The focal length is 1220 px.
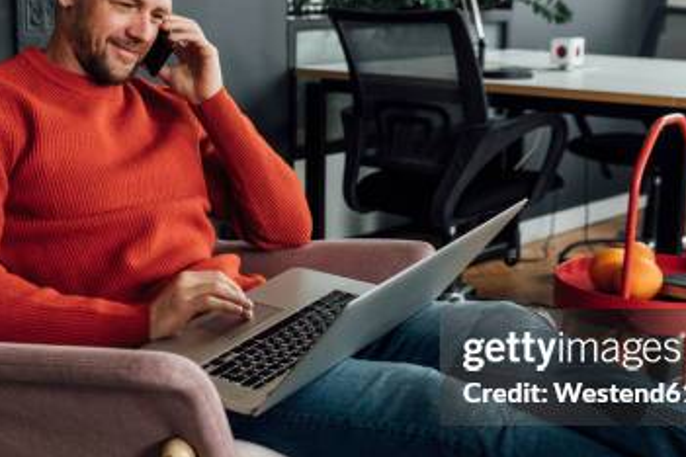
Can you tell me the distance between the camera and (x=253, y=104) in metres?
3.35

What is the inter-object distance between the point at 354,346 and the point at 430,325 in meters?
0.25

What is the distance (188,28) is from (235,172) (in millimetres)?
236

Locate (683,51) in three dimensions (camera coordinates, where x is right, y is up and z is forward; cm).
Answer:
(119, 62, 429)

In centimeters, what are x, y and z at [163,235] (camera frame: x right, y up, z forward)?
(-26, -1, 177)

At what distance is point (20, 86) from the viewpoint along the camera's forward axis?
1.70 metres

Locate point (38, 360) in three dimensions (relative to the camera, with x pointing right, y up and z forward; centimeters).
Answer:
(-34, -15, 137)

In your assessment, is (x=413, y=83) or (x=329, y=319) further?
(x=413, y=83)

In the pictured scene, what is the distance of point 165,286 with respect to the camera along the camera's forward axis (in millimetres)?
1721

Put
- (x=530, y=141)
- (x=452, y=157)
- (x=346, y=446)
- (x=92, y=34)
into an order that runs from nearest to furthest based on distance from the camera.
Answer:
(x=346, y=446) → (x=92, y=34) → (x=452, y=157) → (x=530, y=141)

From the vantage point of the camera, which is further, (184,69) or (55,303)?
(184,69)

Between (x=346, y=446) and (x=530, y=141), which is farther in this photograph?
(x=530, y=141)

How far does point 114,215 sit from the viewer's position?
174 cm

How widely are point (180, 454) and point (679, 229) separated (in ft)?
7.44

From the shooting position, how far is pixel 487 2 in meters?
4.05

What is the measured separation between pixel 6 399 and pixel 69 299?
0.18 m

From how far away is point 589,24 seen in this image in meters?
4.79

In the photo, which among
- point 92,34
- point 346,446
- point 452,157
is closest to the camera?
point 346,446

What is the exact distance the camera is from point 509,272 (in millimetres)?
4169

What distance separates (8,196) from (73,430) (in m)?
0.41

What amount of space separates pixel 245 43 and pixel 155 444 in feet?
6.54

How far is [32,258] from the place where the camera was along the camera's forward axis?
1707mm

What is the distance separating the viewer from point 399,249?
6.12ft
